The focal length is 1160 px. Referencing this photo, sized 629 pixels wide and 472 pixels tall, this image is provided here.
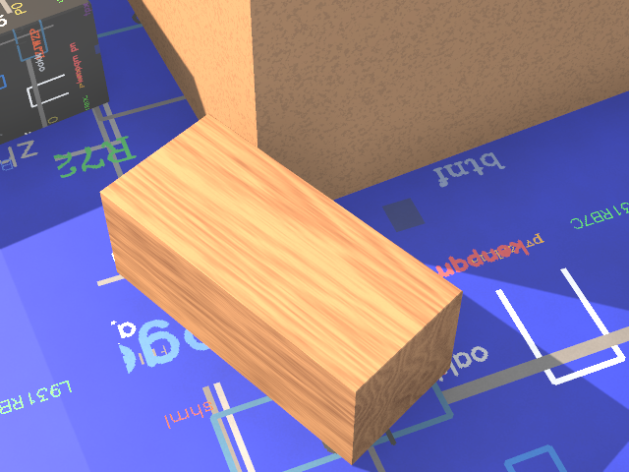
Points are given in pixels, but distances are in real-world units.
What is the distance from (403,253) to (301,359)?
56 mm

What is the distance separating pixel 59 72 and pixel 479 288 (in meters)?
0.205

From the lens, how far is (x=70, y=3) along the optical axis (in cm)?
49.3

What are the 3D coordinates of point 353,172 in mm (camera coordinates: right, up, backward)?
(16, 27, -494)

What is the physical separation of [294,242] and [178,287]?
50 mm

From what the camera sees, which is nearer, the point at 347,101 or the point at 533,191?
the point at 347,101

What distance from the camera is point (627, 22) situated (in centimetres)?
50.5

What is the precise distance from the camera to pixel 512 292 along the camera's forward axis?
0.471 meters

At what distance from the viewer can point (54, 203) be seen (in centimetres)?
50.1

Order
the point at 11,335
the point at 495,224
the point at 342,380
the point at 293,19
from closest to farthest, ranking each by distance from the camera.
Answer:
the point at 342,380 < the point at 293,19 < the point at 11,335 < the point at 495,224

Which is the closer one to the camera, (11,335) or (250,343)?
(250,343)

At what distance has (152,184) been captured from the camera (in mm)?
440

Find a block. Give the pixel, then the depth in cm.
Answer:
[283,283], 41.1 cm

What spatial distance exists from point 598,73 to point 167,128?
19.6cm

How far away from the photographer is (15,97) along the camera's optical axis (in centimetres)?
50.7

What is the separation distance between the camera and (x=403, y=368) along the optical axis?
0.406 metres

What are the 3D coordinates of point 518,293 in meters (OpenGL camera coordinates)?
(0.083, -0.023, -0.471)

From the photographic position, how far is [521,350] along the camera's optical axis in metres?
0.453
